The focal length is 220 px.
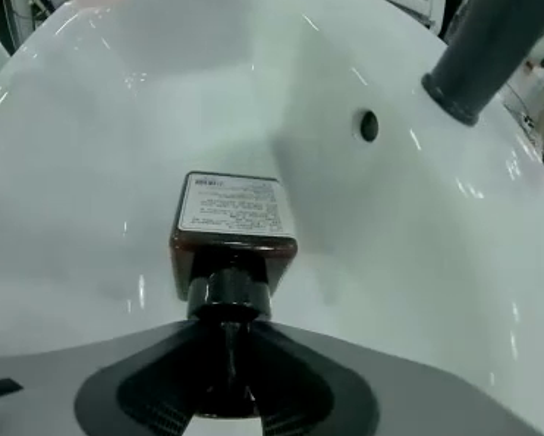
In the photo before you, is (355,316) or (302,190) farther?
(302,190)

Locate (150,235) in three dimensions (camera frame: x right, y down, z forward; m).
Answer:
(-0.115, 0.017, 0.190)

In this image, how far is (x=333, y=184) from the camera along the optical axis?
0.18m

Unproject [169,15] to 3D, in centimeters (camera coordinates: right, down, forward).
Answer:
(-11.8, -25.9, 20.2)

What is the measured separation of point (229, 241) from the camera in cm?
9.4

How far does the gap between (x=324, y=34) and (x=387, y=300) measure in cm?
20.9

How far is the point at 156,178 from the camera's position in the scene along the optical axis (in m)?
0.21

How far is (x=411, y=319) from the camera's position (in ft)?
0.41

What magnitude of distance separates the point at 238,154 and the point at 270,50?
137mm

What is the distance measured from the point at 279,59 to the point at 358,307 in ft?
0.84

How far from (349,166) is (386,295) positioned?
0.308 ft

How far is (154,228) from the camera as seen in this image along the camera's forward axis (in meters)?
0.19

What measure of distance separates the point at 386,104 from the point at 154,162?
21.9 cm

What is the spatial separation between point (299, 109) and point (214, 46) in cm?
16.2

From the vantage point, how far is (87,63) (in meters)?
0.18

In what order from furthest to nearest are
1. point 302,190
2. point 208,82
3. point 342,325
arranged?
point 208,82 > point 302,190 > point 342,325

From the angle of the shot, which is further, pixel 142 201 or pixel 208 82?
pixel 208 82

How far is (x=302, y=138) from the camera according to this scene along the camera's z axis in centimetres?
20.7

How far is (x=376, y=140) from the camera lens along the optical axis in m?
0.14

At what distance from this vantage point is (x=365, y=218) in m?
0.16

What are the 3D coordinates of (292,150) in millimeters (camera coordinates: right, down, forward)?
(22, -68, 222)

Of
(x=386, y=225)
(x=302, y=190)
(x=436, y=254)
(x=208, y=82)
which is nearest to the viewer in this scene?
(x=436, y=254)

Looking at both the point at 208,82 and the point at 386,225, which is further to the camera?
the point at 208,82
